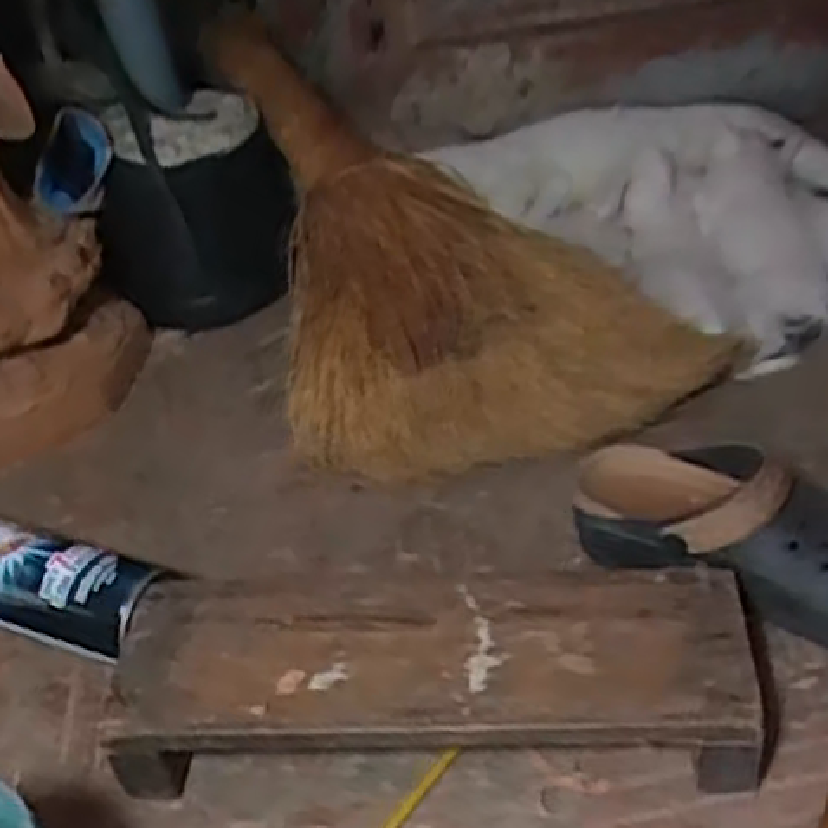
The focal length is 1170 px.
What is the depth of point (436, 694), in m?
0.60
